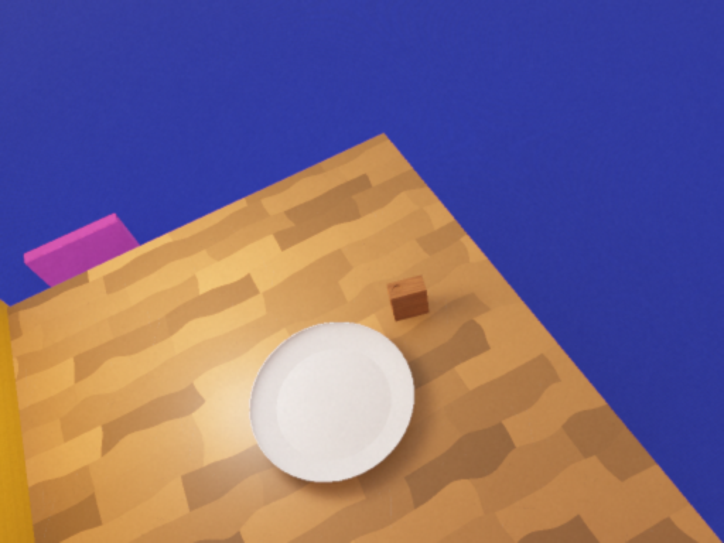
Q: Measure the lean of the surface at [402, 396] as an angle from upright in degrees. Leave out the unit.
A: 62
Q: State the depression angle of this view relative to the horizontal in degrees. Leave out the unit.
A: 54
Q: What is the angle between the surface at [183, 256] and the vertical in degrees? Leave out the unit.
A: 90
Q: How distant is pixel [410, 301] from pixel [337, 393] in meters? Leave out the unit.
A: 0.203
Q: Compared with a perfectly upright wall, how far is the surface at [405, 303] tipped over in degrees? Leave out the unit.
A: 1
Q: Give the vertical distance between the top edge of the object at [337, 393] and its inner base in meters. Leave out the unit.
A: 0.026
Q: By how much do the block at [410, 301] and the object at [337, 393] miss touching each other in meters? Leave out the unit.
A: 0.045
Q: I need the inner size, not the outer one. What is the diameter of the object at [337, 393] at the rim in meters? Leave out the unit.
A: 0.276
